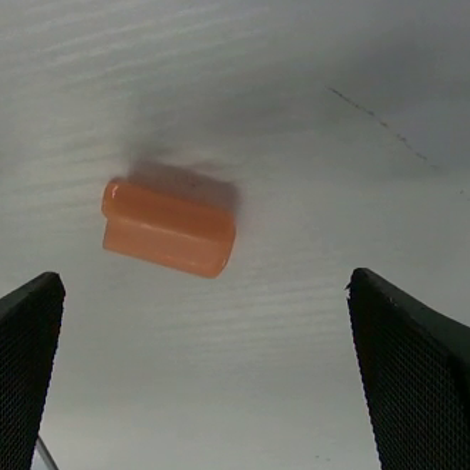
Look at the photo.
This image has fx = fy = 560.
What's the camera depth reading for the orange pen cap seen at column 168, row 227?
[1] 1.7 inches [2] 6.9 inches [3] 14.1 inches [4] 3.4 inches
[2]

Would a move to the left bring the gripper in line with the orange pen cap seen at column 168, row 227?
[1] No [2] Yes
[2]

